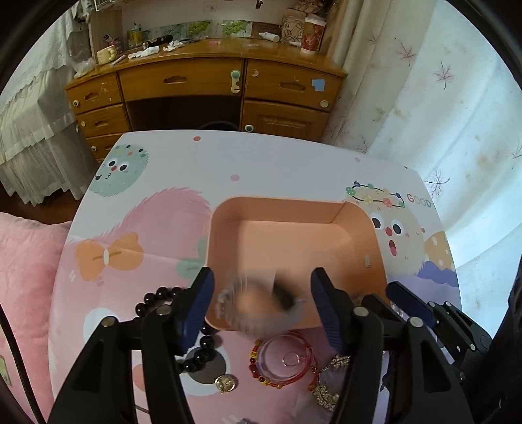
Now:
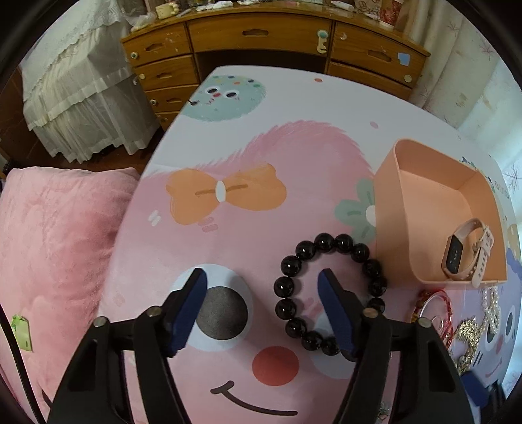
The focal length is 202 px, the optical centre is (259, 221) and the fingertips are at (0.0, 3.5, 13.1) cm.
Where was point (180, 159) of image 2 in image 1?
[86, 230]
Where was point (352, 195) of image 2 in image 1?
[193, 253]
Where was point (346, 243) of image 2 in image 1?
[176, 294]
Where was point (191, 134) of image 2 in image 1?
[93, 208]
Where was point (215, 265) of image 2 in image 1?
[103, 309]
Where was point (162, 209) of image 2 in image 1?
[76, 269]
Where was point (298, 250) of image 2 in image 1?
[145, 300]
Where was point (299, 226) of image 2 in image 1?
[149, 281]
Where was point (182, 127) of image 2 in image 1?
[88, 202]
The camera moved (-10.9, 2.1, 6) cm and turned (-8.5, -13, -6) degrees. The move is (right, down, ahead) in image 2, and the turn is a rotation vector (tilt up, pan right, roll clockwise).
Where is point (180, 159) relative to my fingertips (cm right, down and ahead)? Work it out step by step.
In image 1: (86, 230)
Lens distortion: too large to triangulate
Estimated depth ≈ 18.9 cm
Right of the camera ≈ -8.2 cm
Down from the camera ≈ -6.3 cm
Offset = (right, down, depth) − fingertips = (-8.2, -6.3, 18.9) − (0.0, 3.5, 13.1) = (-8.2, -9.8, 5.8) cm
Is that point where the fingertips would close? no
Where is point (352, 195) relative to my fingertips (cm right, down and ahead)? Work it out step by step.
In image 1: (193, 253)
Lens distortion: too large to triangulate
Estimated depth ≈ 16.6 cm
Right of the camera ≈ 8.3 cm
Down from the camera ≈ -2.3 cm
Offset = (right, down, depth) − fingertips = (8.3, -2.3, 16.6) − (0.0, 3.5, 13.1) = (8.3, -5.8, 3.5) cm
Is that point where the fingertips would close? no
